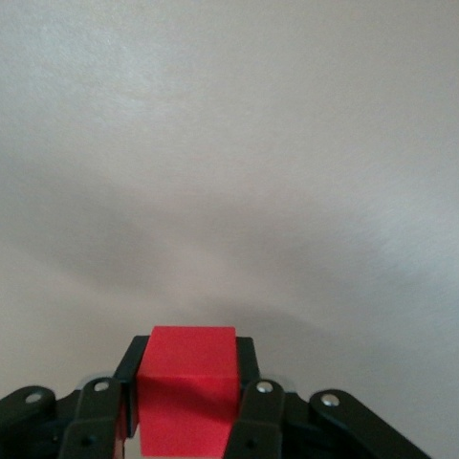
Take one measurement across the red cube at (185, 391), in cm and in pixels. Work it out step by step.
Actual span ≈ 3.4 cm
Endpoints: (138, 391), (238, 391)
Span in the image = 238 - 138 = 100 px
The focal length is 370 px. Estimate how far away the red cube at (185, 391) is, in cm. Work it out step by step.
Depth = focal length * actual span / span in the image = 370 * 3.4 / 100 = 12.6 cm
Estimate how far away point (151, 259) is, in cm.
23.2
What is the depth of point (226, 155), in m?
0.216
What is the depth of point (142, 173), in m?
0.221
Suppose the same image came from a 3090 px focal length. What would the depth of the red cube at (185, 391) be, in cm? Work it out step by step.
Depth = focal length * actual span / span in the image = 3090 * 3.4 / 100 = 105.1 cm
